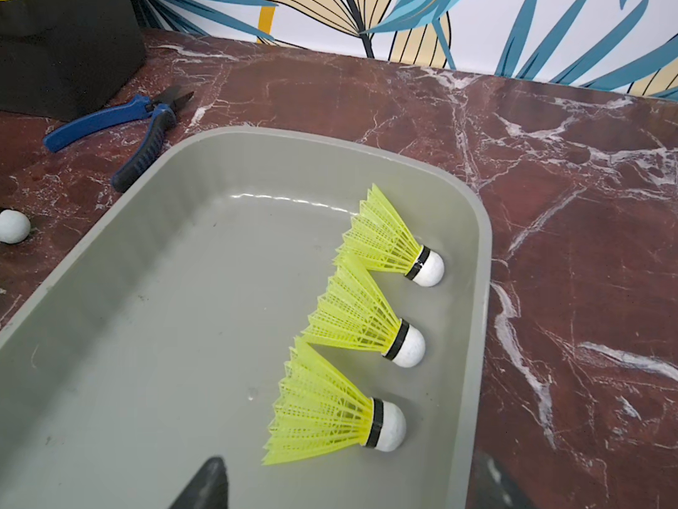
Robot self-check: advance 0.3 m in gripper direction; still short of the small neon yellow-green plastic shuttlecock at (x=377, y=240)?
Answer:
No.
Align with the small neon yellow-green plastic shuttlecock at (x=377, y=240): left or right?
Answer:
Right, I think.
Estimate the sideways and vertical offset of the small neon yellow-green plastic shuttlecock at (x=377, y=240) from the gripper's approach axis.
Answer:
The gripper should go 0.019 m right and 0.050 m down.
